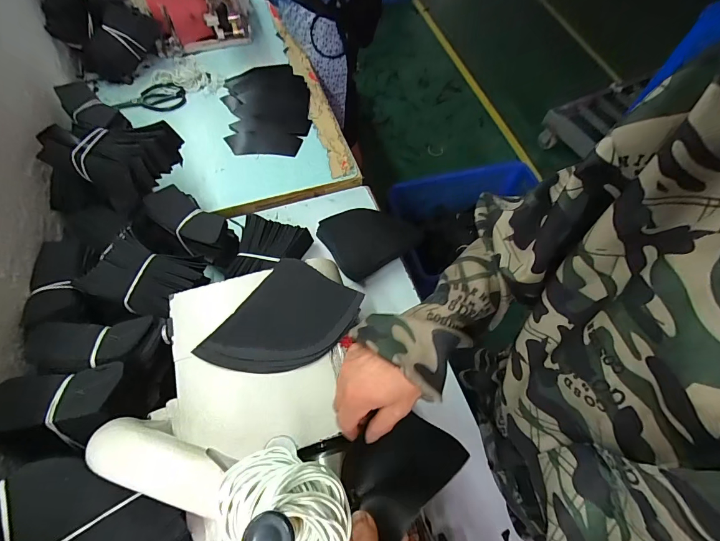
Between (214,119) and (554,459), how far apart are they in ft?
2.81

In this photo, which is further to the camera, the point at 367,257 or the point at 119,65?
the point at 119,65

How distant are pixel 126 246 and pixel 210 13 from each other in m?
0.67

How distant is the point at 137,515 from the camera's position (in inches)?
11.77

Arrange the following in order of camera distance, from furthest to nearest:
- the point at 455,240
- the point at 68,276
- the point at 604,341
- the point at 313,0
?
the point at 455,240, the point at 313,0, the point at 68,276, the point at 604,341

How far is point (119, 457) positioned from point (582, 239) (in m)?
0.41

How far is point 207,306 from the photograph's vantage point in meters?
0.45

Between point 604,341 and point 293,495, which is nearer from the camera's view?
point 293,495

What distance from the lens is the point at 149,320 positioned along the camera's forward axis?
0.46m

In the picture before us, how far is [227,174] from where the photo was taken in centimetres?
73.4

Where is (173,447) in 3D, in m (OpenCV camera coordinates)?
(-0.144, 0.137, 0.277)

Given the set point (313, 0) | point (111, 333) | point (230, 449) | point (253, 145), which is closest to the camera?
point (230, 449)

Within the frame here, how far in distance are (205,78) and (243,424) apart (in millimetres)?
806

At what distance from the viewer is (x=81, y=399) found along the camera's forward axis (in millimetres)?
379

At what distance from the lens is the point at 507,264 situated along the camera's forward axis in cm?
34.6

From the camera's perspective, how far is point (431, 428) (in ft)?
1.27

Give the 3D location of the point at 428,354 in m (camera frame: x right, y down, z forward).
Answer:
(0.060, 0.073, 0.314)

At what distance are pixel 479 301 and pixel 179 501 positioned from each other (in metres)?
0.30

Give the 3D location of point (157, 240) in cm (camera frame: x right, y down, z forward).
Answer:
(-34.6, -5.2, 61.3)

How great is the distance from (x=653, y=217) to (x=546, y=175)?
1.91m

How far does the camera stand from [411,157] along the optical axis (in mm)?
1877

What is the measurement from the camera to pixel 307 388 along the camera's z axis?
0.41m

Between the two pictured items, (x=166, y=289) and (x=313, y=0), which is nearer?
(x=166, y=289)
